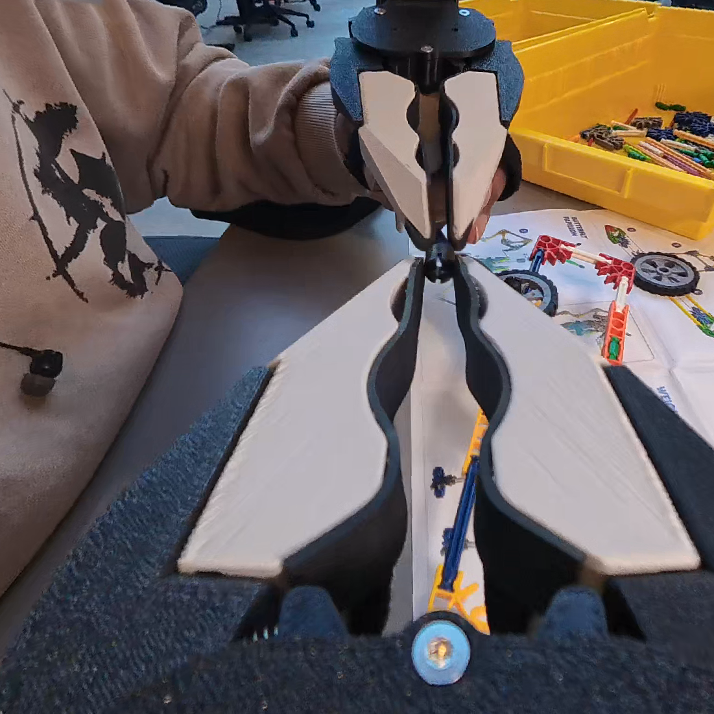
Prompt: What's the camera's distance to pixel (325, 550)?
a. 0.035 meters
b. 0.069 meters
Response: b.

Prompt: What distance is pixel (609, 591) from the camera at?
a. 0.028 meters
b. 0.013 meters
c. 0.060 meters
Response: c.

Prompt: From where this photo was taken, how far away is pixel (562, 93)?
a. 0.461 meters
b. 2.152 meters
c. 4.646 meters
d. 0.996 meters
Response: a.

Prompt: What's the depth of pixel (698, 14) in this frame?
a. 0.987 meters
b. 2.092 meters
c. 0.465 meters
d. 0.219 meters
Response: c.

